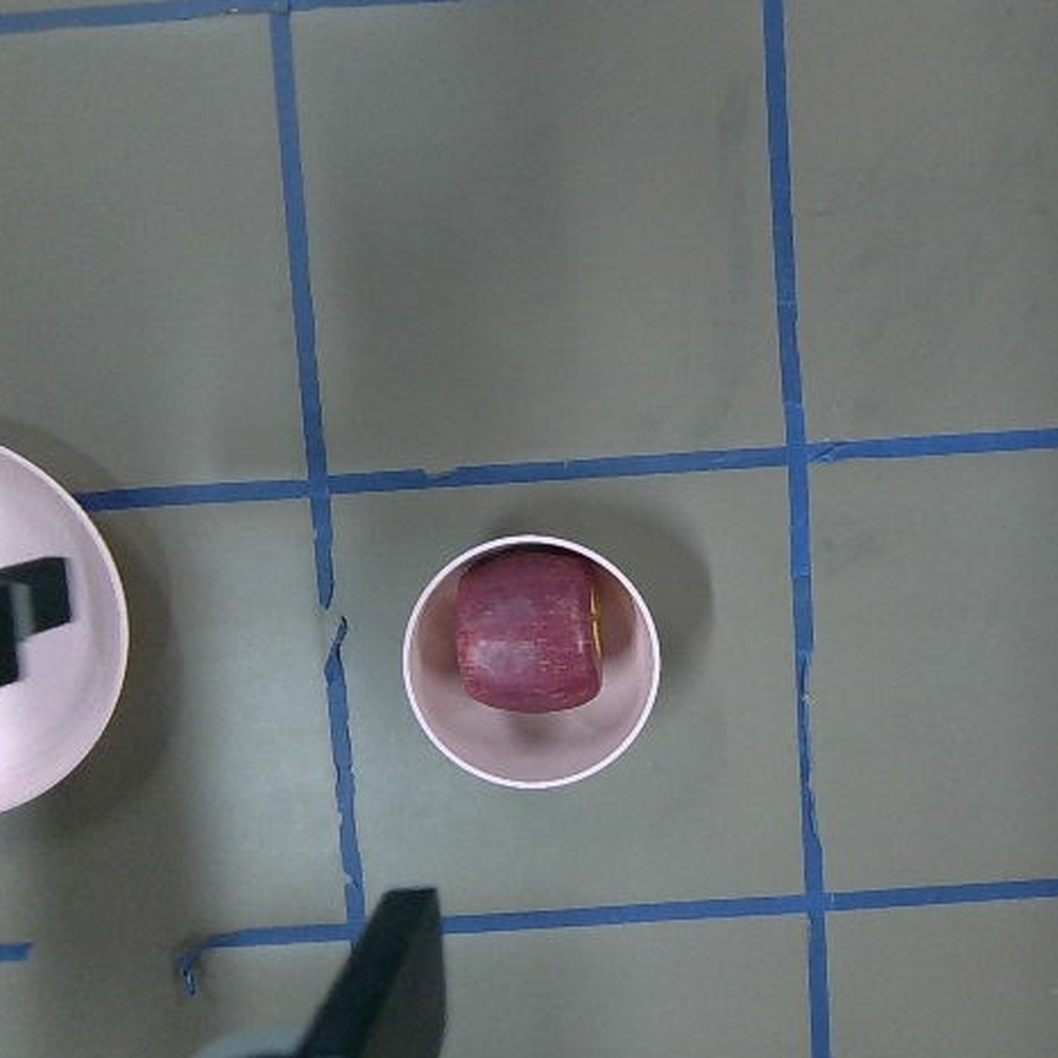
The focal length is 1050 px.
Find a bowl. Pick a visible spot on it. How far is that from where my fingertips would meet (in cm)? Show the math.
Where the fingertips would meet: at (755, 907), depth ≈ 16.0 cm
Bowl: at (504, 746), depth ≈ 51.4 cm
Forward = object depth − fingertip depth = 51.4 − 16.0 = 35.4 cm
Right of the fingertips ≈ -9.6 cm
Down from the fingertips ≈ 4.8 cm
Straight-line distance = √(forward² + right² + down²) = √(35.4² + (-9.6)² + 4.8²) = 37.0 cm
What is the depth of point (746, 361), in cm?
52.6
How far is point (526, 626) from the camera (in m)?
0.481
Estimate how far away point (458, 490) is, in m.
0.533
